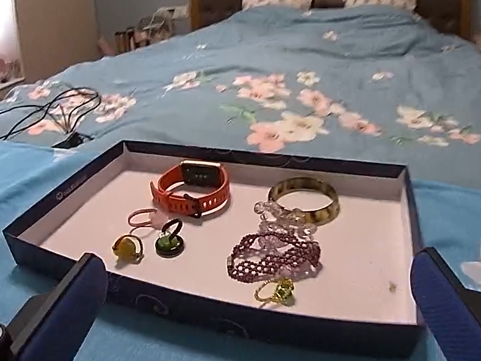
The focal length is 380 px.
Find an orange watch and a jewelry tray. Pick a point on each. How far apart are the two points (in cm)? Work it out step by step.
Orange watch: pixel (195, 173), depth ≈ 35.3 cm
Jewelry tray: pixel (358, 306), depth ≈ 21.7 cm
Difference across the image ≈ 14.4 cm
Depth difference = 35.3 - 21.7 = 13.6 cm
Total distance = sqrt(difference across the image^2 + depth difference^2) = sqrt(14.4^2 + 13.6^2) = 19.8 cm
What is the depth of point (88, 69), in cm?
125.7
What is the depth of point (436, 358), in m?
0.17
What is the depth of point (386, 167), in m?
0.33
